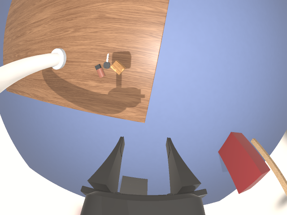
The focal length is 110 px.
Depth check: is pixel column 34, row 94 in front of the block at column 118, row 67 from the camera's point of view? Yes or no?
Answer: no
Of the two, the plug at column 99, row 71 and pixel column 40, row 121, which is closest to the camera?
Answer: the plug at column 99, row 71
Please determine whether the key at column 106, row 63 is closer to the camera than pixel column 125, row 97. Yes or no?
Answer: yes
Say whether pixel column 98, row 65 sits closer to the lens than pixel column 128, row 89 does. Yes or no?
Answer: yes
